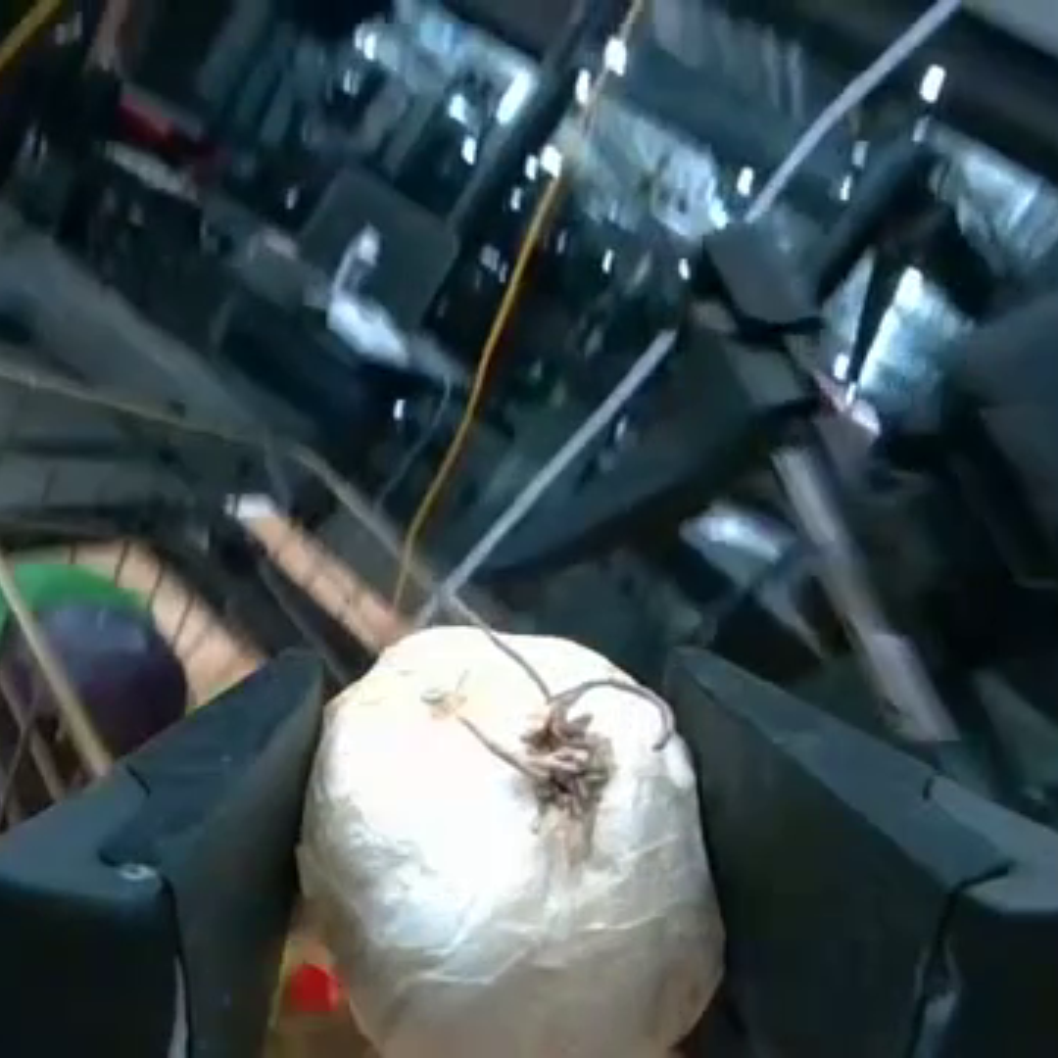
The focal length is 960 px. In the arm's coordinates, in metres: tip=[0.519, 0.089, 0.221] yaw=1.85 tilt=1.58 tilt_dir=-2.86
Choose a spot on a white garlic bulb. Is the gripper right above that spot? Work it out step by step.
White garlic bulb: pixel (518, 839)
Where the gripper would land: (494, 703)
Offset right in the image ≈ 0.003 m
Offset up in the image ≈ -0.020 m
Image right, in the arm's axes = (cos(yaw), sin(yaw)) = (cos(1.85), sin(1.85)) = (-0.276, 0.961)
Image up, in the arm's axes = (-sin(yaw), cos(yaw)) = (-0.961, -0.276)
Move = offset right · image right + offset up · image up = 0.003 · (-0.276, 0.961) + (-0.020) · (-0.961, -0.276) = (0.018, 0.008) m
New position = tip + move = (0.519, 0.089) + (0.018, 0.008) = (0.537, 0.097) m
Distance to move = √(0.018² + 0.008²) = 0.01970 m
Lined up (within 0.02 m)? 0.01970 < 0.02, so yes
